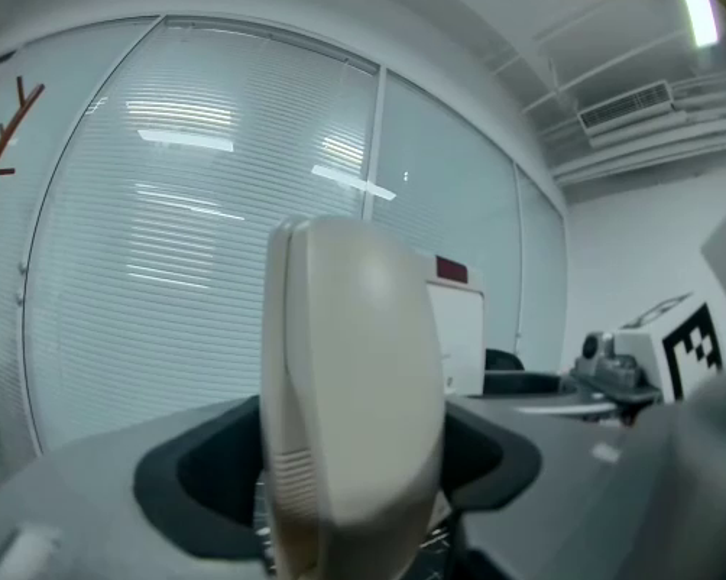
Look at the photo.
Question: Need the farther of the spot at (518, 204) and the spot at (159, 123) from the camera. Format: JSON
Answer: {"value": "spot at (518, 204)"}

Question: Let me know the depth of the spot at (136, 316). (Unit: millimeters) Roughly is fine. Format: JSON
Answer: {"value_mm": 409}

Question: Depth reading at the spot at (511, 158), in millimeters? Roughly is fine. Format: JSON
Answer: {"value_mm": 1292}

